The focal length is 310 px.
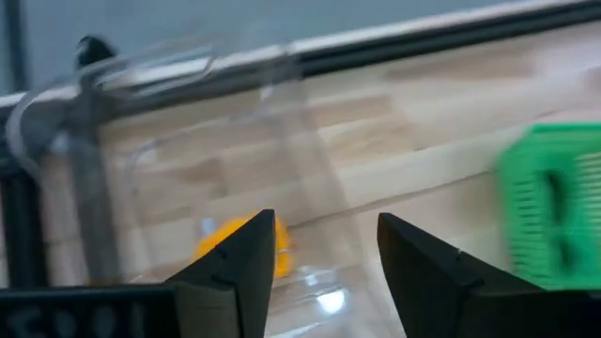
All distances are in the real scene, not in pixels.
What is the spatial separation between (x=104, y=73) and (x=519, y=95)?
0.416m

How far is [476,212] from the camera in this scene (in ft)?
0.967

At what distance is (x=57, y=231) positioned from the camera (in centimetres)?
26.0

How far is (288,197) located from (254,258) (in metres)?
0.210

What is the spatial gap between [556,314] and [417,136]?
282 mm

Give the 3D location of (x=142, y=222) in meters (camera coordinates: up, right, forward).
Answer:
(-0.045, -0.143, 0.269)

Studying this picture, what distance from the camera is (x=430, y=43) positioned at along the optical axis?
1.034ft

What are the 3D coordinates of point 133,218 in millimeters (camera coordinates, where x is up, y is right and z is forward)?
(-41, -151, 269)

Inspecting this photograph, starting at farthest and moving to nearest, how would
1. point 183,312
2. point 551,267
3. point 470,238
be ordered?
1. point 470,238
2. point 551,267
3. point 183,312

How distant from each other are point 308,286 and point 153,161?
0.596 ft

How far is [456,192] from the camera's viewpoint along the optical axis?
0.297 metres

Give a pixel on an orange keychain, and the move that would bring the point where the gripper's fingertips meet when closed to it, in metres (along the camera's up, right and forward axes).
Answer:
(283,256), offset (-0.056, -0.028, 0.161)

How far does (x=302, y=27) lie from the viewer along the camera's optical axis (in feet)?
1.020

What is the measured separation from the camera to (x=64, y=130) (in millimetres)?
259

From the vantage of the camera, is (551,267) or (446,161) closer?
(551,267)

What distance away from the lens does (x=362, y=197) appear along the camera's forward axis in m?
0.289

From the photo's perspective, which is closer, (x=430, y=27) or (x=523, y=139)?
(x=523, y=139)

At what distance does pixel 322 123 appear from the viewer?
0.987 feet
